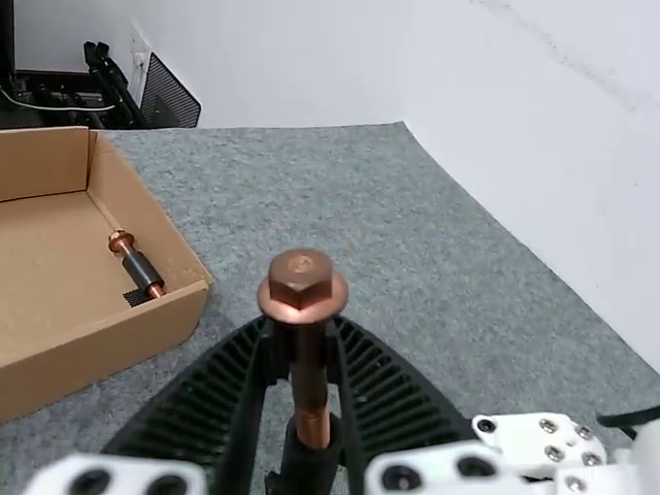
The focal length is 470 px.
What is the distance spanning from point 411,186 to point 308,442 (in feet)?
1.895

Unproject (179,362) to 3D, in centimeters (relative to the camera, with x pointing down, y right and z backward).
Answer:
(9.3, -10.4, -35.5)

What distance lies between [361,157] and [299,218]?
0.673 feet

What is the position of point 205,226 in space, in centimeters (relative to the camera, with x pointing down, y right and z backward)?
(-1.4, -11.5, -48.4)

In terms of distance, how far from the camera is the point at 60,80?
1.394 metres

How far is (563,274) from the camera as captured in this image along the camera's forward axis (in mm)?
631

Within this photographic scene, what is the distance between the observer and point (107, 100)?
4.424ft

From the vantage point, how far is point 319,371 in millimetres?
121

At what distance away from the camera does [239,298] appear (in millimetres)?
423

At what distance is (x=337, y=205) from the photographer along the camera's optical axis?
1.940 ft

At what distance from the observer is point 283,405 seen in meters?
0.355

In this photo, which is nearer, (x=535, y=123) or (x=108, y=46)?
(x=535, y=123)

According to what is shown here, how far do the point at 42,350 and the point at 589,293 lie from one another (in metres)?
0.617

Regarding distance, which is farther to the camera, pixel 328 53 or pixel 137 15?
pixel 137 15

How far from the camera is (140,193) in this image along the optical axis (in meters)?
0.361

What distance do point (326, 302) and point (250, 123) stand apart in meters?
0.952

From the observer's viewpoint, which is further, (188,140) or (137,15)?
(137,15)

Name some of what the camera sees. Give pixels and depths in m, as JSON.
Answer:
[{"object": "copper bolt", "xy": [301, 292], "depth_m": 0.108}]
